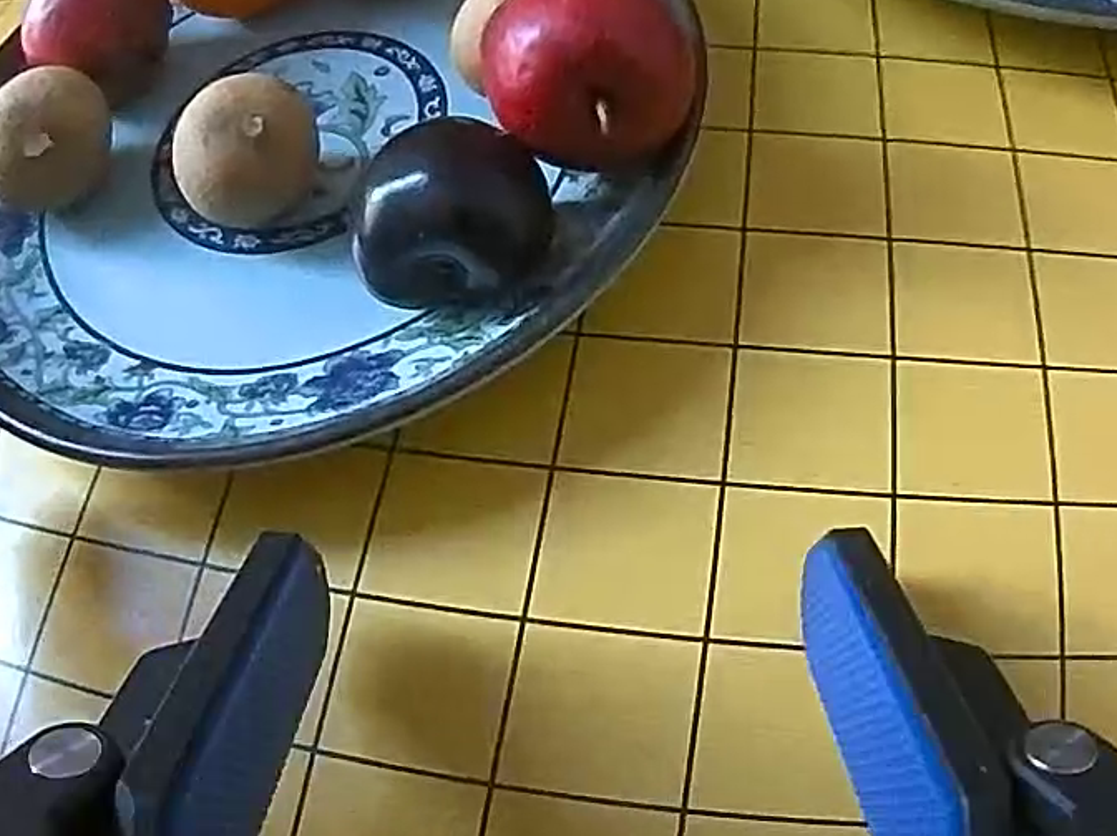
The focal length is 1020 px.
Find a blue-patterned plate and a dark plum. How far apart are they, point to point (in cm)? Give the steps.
Blue-patterned plate: at (238, 412), depth ≈ 14.1 cm
Dark plum: at (448, 213), depth ≈ 13.7 cm
Offset across the image ≈ 4.2 cm
Depth offset = 14.1 - 13.7 = 0.4 cm
Distance = sqrt(offset across the image^2 + depth offset^2) = sqrt(4.2^2 + 0.4^2) = 4.2 cm
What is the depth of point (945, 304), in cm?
15.0
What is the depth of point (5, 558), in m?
0.14
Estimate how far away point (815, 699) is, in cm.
11.7
